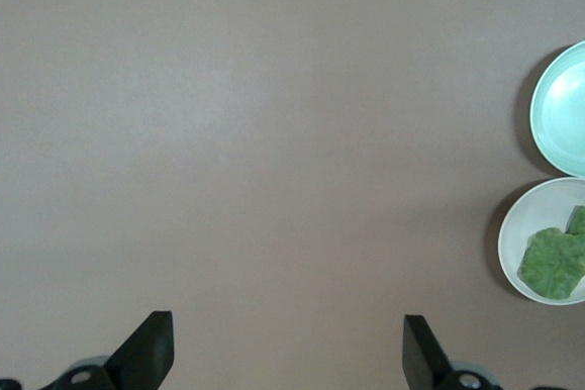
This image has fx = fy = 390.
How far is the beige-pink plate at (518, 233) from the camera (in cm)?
61.0
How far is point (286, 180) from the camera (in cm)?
60.1
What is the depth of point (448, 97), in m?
0.574
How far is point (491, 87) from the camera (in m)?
0.570
